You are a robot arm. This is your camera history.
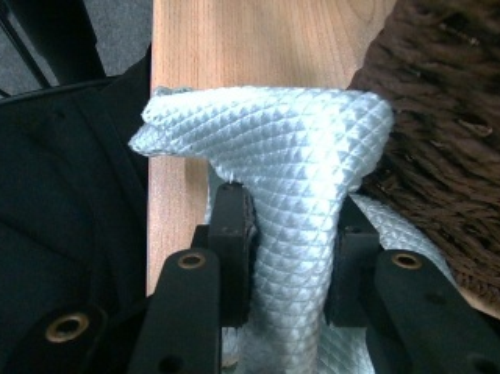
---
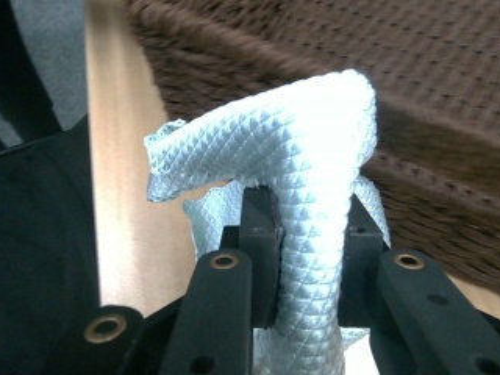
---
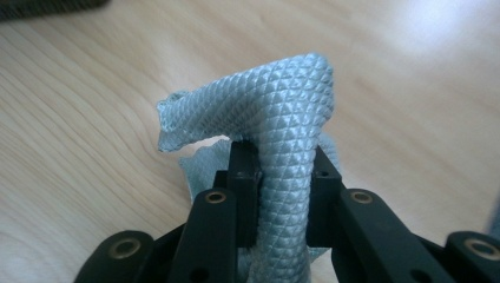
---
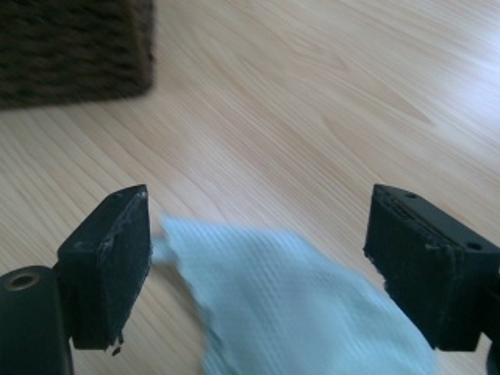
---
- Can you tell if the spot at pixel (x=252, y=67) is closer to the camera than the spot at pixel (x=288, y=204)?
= no
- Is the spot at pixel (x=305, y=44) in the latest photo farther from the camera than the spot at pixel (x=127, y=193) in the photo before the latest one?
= yes
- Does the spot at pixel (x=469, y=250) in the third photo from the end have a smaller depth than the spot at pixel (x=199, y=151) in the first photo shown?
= no
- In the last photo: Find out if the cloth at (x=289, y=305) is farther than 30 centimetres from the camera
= no
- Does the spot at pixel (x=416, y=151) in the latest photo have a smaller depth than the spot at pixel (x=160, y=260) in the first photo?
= no
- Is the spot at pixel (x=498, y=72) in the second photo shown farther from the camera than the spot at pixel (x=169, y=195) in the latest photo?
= yes
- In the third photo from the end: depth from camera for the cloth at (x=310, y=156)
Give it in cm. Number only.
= 7.1
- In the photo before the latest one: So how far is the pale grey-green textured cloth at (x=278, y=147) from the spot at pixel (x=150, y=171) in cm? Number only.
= 11.5
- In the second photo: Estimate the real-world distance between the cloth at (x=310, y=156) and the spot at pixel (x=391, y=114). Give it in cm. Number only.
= 5.7
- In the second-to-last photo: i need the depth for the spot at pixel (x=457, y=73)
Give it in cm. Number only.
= 19.7
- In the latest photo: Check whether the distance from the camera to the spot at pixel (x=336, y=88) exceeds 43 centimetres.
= no
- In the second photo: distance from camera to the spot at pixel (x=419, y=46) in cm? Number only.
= 27.0
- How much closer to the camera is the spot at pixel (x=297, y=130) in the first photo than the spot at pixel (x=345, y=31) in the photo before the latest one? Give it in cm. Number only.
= 13.4
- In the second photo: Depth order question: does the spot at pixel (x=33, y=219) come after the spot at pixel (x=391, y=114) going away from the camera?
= yes
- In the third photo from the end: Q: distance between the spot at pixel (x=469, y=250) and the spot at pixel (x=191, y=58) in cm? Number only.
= 16.6
